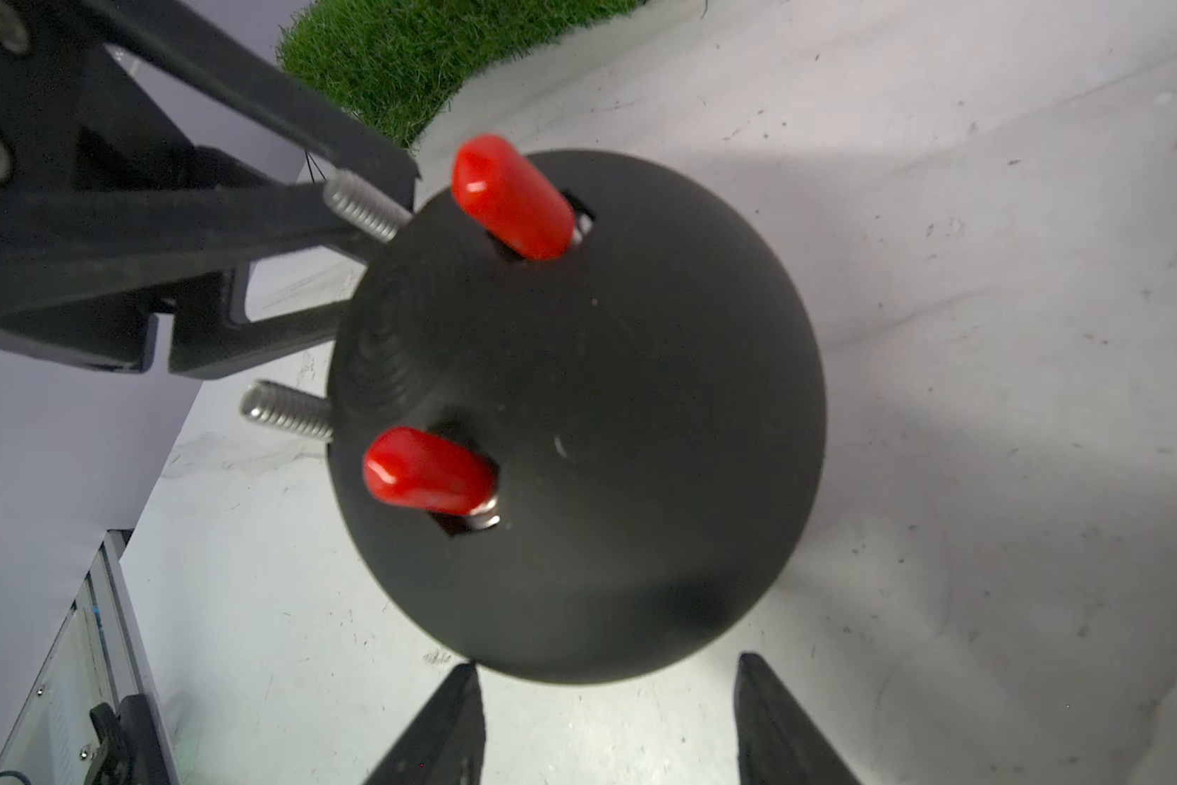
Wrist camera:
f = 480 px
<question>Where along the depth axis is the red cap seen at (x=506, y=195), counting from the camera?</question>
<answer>Depth: 71 millimetres.</answer>
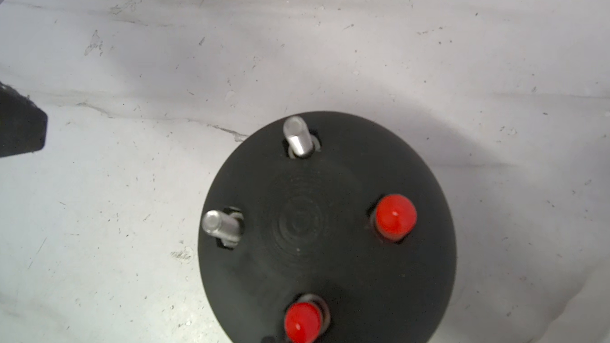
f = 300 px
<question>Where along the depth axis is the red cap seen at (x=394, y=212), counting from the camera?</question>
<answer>Depth: 85 millimetres.</answer>
